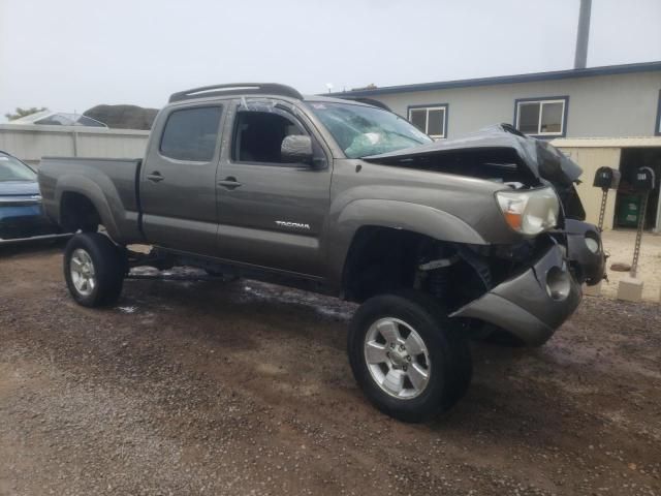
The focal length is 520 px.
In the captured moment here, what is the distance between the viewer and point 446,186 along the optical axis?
2.96m

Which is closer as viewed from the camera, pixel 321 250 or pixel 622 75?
pixel 321 250

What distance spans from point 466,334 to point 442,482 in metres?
0.90

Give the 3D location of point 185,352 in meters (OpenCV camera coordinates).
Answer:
(-1.17, 0.85, 4.19)

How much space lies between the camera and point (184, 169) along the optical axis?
437 centimetres

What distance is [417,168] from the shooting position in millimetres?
3176

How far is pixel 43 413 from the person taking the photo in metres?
3.21

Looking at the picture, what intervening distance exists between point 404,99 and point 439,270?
1473 centimetres

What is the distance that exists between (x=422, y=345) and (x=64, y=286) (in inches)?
192

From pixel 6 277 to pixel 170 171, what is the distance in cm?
363

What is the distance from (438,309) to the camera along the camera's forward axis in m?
3.03

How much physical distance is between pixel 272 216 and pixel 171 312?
2086mm

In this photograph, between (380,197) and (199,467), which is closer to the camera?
(199,467)

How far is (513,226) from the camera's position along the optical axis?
2.80m

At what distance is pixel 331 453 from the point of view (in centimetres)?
283

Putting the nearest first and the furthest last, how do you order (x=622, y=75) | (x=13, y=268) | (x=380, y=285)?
(x=380, y=285) → (x=13, y=268) → (x=622, y=75)

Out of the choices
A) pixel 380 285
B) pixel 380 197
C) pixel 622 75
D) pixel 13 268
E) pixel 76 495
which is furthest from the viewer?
pixel 622 75

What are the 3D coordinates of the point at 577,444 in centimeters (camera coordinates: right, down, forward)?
(140, 112, 293)

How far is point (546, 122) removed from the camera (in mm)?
14969

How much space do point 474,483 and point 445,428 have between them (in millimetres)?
527

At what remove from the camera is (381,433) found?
3.03m

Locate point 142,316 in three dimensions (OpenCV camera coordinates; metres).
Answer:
(-1.86, 0.68, 5.09)

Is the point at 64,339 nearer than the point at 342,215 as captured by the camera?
No
